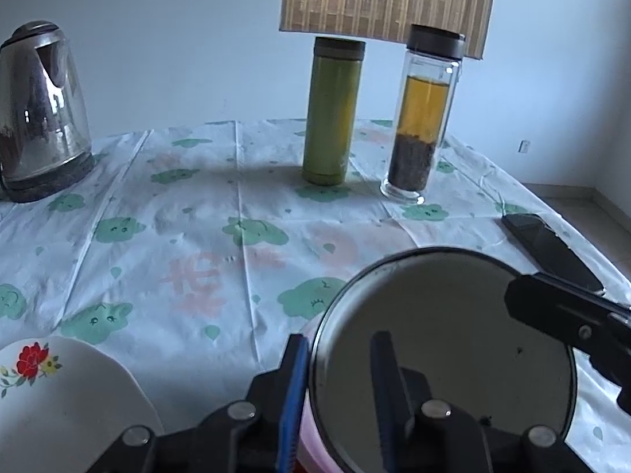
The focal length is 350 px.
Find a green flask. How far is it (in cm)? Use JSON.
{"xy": [331, 110], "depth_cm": 39.3}
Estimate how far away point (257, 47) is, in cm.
143.1
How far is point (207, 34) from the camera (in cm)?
131.2
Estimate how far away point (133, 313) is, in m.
0.243
